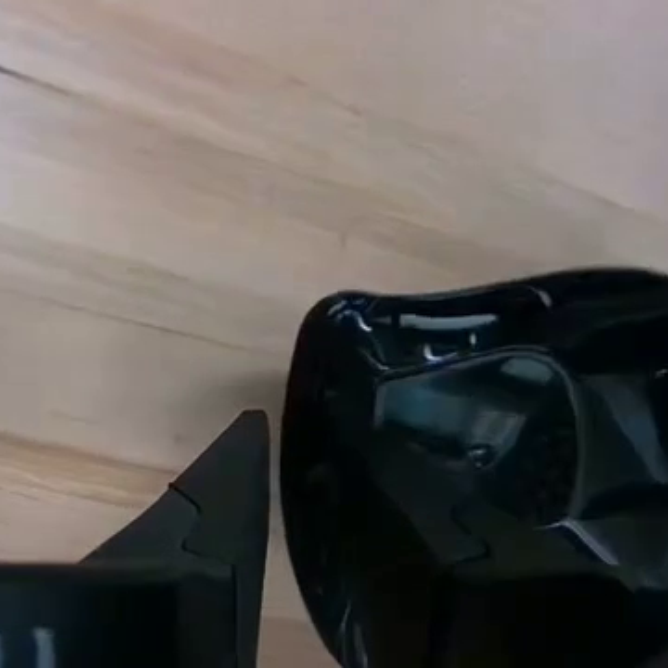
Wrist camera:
Is the rounded dish at pixel [527, 436] less than 0.08m from where the fingers end? Answer in JSON.
Answer: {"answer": true}
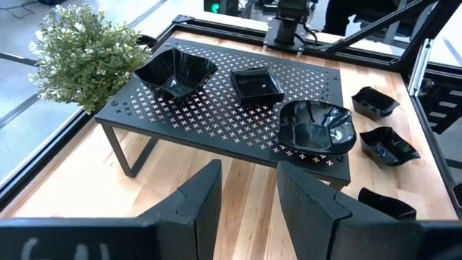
Is the wavy dish at pixel [175, 71] less than 0.1m from where the fingers end? Answer in JSON.
Answer: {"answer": false}
